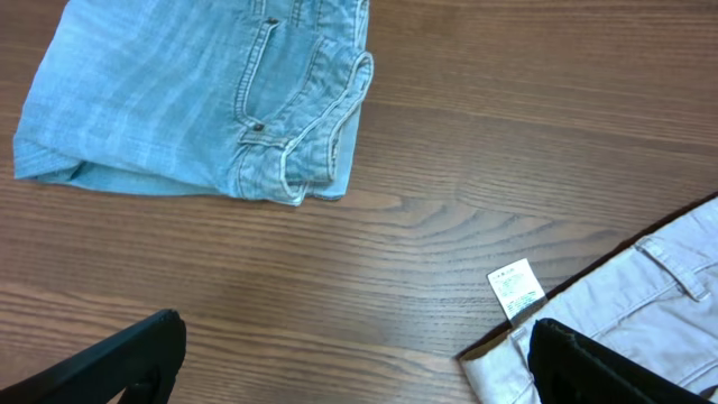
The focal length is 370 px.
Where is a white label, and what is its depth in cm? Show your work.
Position in the image: (512, 279)
Edges: (505, 266), (526, 306)
Apparent size = √((526 − 505)² + (306 − 266)²) = 45 px
Actual size ≈ 3.5 cm
Distance from the camera = focal length × actual size ÷ apparent size = 370 × 3.5 ÷ 45 = 28.8 cm
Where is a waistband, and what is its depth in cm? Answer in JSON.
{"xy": [662, 263], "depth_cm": 28.3}
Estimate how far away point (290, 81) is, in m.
0.312
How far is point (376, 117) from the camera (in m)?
0.337
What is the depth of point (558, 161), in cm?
32.7
